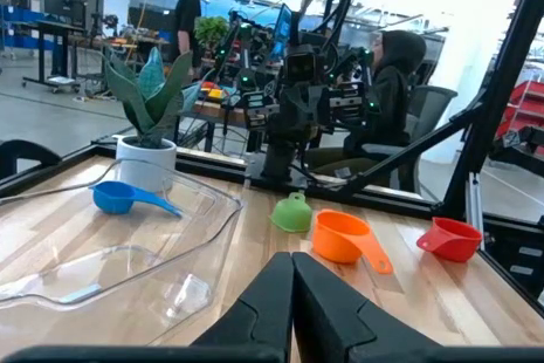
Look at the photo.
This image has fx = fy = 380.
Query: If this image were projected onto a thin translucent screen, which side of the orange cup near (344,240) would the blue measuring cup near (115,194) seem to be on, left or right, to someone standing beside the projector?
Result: Left
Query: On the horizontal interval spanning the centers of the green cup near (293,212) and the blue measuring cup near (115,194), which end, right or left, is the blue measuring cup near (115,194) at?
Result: Left
